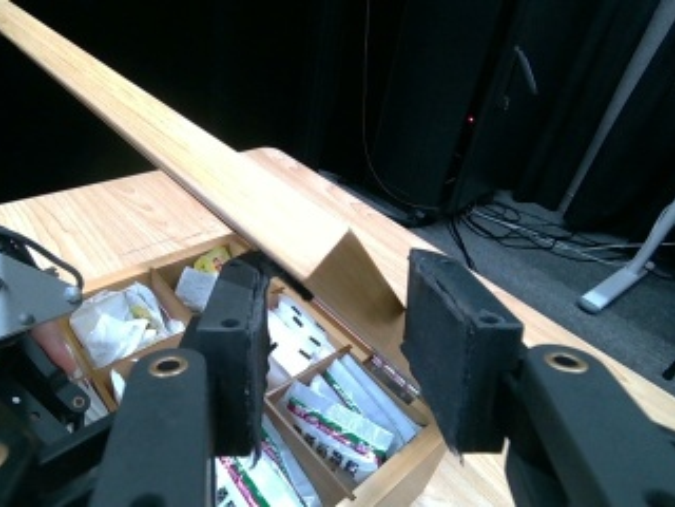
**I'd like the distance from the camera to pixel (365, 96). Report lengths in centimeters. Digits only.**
167.7

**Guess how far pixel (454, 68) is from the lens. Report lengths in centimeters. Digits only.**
151.1

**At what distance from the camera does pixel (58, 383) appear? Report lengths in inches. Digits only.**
7.4

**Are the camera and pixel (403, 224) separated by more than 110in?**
No.

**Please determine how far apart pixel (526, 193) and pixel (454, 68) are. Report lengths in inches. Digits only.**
36.2

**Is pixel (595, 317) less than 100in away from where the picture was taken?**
Yes.

